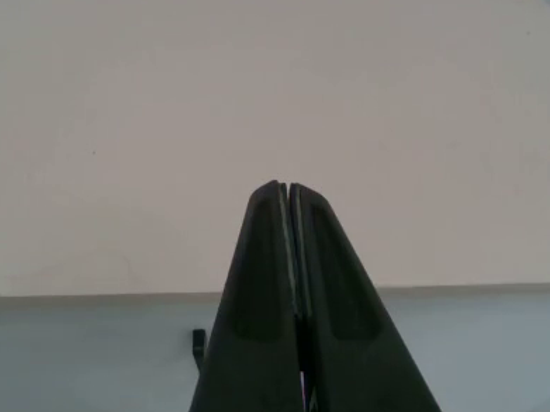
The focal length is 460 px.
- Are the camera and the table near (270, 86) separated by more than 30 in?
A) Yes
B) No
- B
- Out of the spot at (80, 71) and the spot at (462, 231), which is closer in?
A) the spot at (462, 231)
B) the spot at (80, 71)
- A
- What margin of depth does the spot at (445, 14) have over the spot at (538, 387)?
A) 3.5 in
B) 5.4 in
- A
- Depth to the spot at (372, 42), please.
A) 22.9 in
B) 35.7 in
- A
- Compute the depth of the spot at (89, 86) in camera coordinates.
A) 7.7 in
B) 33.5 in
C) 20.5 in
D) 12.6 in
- C
